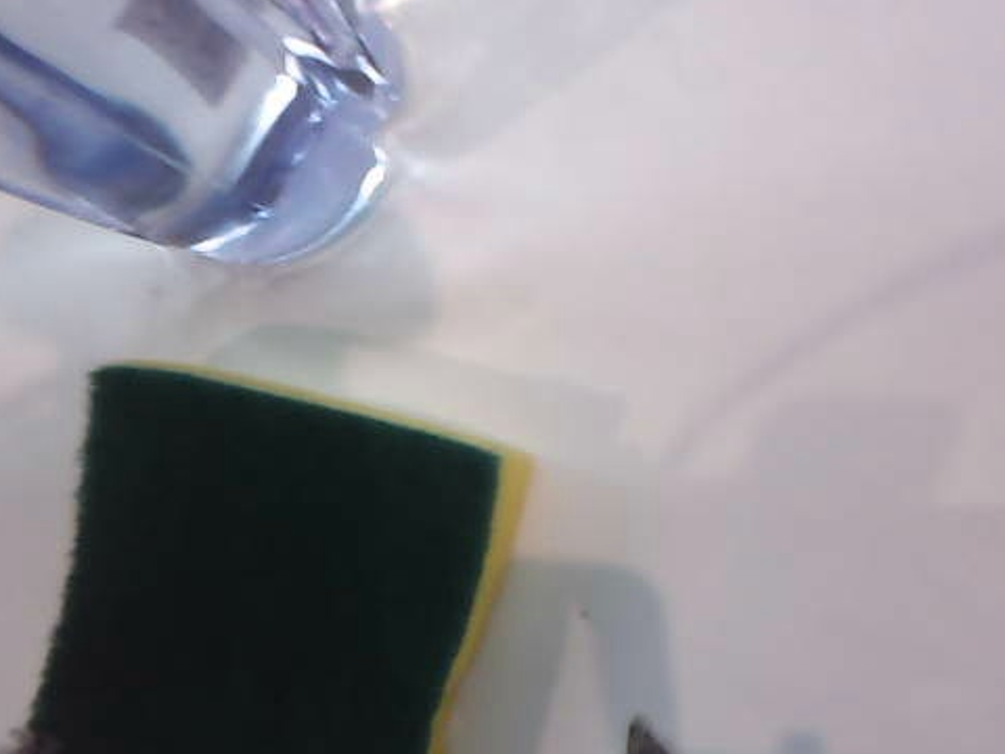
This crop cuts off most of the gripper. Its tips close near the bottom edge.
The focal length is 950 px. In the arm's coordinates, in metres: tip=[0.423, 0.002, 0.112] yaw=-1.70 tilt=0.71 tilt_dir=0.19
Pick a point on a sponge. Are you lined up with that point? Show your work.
Sponge: pixel (287, 562)
Where the gripper would land, going straight down: (468, 650)
Offset right in the picture ≈ -0.028 m
Offset up in the picture ≈ 0.013 m
Picture right, in the arm's axes = (cos(yaw), sin(yaw)) = (cos(-1.70), sin(-1.70)) = (-0.129, -0.992)
Picture up, in the arm's axes = (-sin(yaw), cos(yaw)) = (0.992, -0.129)
Move = offset right · picture right + offset up · picture up = -0.028 · (-0.129, -0.992) + 0.013 · (0.992, -0.129) = (0.017, 0.026) m
Goal = tip + move = (0.423, 0.002) + (0.017, 0.026) = (0.440, 0.028) m
Length of the move = √(0.017² + 0.026²) = 0.031 m
Lined up (within 0.02 m)? 0.031 ≥ 0.02, so no
